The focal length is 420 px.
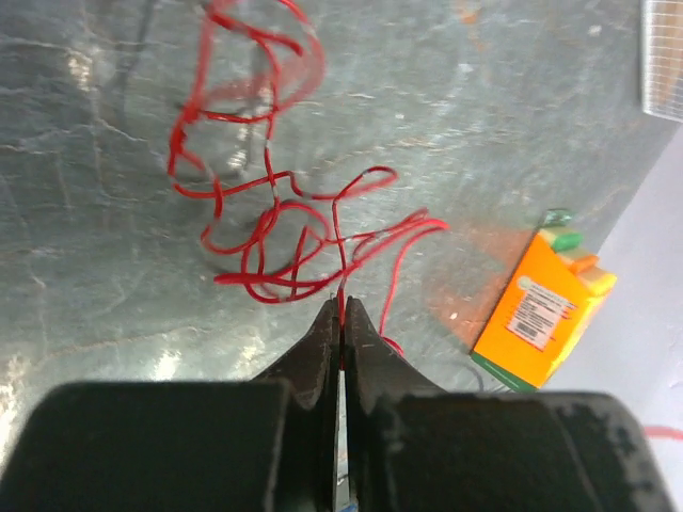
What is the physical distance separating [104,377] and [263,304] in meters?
0.056

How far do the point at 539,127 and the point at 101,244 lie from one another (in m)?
0.244

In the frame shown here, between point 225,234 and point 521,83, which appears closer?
point 225,234

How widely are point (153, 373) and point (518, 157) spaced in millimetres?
228

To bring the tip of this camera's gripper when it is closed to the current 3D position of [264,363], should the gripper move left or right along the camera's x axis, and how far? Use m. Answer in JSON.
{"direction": "left", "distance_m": 0.033}

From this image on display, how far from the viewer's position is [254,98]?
4.40 inches

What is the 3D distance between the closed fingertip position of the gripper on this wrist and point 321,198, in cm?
4.1

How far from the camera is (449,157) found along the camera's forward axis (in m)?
0.198

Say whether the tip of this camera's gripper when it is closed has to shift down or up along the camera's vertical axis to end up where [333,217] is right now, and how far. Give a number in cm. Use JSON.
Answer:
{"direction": "up", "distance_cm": 3.5}

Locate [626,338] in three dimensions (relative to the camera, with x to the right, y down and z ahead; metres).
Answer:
(0.449, 0.132, 0.667)

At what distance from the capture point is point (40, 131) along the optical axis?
0.271 feet

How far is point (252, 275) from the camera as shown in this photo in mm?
145

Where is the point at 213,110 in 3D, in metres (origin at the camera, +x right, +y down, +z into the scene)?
(-0.034, -0.037, 0.105)

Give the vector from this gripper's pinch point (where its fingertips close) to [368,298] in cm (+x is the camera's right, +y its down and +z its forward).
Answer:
(1.3, 0.1, 6.2)

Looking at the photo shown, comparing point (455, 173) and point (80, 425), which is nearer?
point (80, 425)

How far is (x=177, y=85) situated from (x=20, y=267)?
0.054m

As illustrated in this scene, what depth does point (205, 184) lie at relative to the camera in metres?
0.114

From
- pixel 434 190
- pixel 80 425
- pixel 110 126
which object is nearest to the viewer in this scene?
pixel 80 425

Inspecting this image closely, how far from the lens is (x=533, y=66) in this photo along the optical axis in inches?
8.24

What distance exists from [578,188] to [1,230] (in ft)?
1.383

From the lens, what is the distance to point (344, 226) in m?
0.167

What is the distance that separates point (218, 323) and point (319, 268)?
0.046 meters

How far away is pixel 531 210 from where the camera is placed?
324 mm

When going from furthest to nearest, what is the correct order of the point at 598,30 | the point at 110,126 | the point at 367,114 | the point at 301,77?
the point at 598,30
the point at 367,114
the point at 301,77
the point at 110,126

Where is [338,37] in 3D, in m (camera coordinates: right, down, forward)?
(-0.003, -0.064, 0.121)

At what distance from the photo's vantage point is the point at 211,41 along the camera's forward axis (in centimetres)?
9.7

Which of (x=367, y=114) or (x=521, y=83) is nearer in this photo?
(x=367, y=114)
